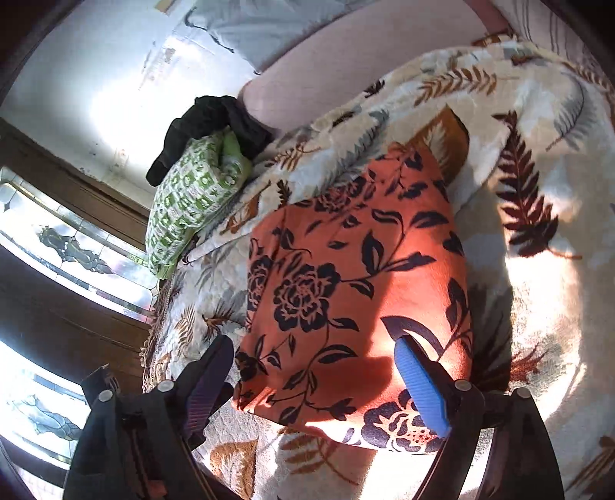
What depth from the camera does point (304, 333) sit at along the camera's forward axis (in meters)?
0.205

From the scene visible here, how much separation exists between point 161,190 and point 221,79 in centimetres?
45.8

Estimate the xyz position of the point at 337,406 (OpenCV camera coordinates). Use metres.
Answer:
(0.019, 0.100, 0.153)

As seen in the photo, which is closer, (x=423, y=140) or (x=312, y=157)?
(x=423, y=140)

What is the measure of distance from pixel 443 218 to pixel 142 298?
1.289 meters

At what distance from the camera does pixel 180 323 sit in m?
0.542

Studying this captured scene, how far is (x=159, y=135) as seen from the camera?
77.1cm

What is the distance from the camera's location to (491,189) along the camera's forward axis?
0.179 meters

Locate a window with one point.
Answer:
(77, 250)

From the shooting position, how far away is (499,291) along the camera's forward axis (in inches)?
5.78

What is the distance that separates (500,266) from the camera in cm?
15.2

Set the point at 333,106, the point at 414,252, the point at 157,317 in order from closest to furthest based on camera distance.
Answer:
1. the point at 414,252
2. the point at 333,106
3. the point at 157,317

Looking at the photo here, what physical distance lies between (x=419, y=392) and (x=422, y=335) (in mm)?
59

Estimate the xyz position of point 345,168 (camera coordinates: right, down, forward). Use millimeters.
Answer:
(53, -161, 346)

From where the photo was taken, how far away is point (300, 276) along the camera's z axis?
9.21 inches

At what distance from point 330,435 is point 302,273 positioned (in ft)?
0.498

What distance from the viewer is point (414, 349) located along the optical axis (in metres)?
0.097

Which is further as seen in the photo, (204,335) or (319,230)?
(204,335)
